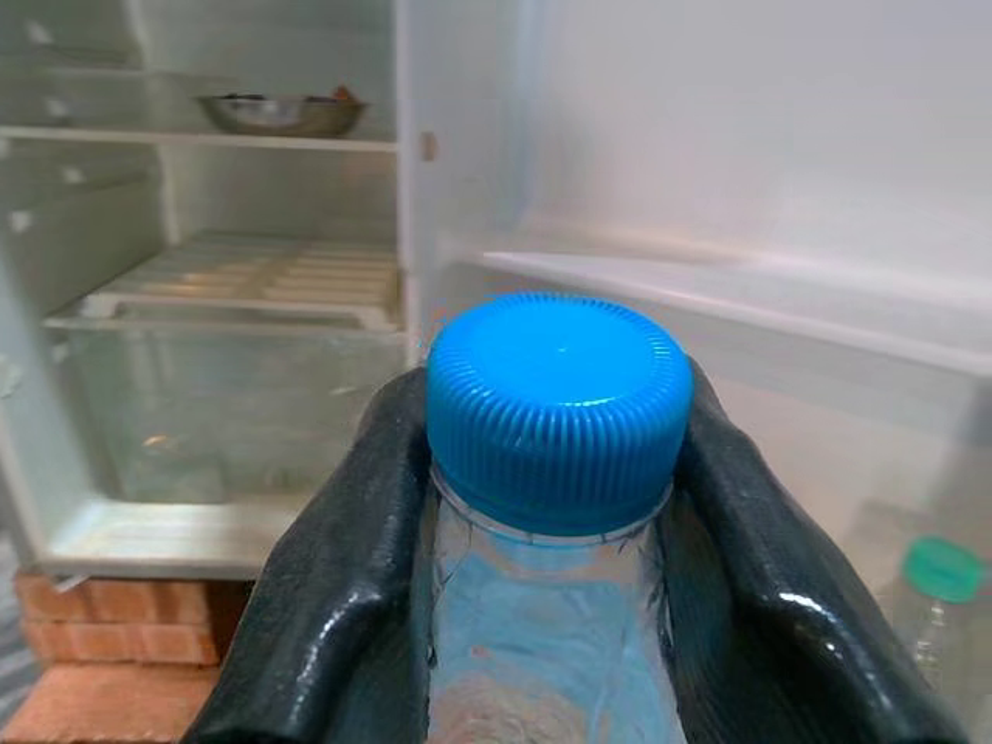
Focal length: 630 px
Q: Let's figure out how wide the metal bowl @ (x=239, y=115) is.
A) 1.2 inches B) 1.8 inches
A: A
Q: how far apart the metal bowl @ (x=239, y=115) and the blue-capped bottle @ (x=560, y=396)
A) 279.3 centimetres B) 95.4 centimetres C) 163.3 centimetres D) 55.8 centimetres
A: D
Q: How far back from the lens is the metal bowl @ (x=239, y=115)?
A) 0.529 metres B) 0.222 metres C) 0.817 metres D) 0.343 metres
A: A
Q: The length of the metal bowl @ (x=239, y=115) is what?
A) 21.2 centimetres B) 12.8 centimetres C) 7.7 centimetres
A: B
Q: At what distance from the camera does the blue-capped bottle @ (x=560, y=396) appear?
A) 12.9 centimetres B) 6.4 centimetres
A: B
